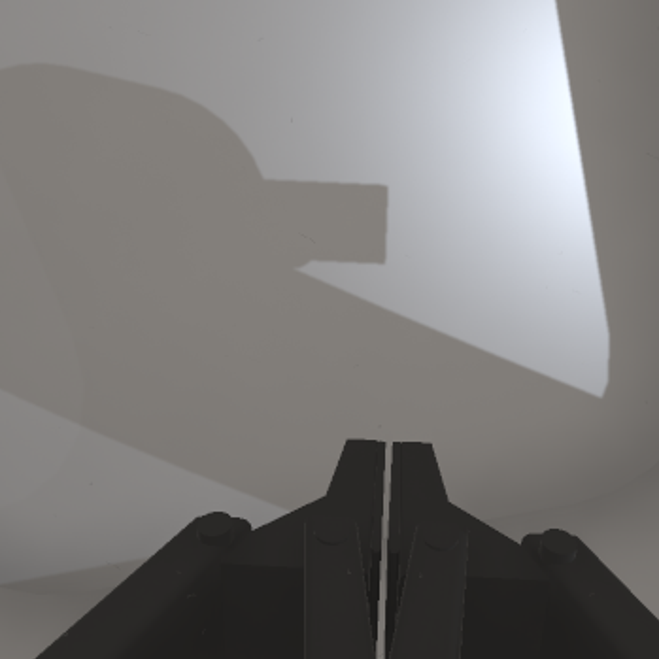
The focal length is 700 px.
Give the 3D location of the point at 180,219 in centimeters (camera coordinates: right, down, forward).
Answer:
(-4.7, -3.5, 22.3)

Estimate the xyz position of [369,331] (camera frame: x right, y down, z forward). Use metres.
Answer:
(0.013, 0.000, 0.233)

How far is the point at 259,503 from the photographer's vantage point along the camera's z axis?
26.7 centimetres

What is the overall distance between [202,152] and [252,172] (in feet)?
0.052

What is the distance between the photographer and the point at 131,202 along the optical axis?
223 mm

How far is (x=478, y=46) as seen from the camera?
0.628 ft

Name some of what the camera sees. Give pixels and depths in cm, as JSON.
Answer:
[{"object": "bin", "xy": [367, 176], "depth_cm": 21.1}]

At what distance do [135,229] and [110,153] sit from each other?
0.025 metres

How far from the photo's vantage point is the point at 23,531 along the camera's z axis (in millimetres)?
283

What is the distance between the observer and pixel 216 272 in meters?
0.230

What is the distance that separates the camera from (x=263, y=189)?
21.6 cm

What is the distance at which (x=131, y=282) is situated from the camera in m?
0.234

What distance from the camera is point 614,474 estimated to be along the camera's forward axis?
0.811 feet
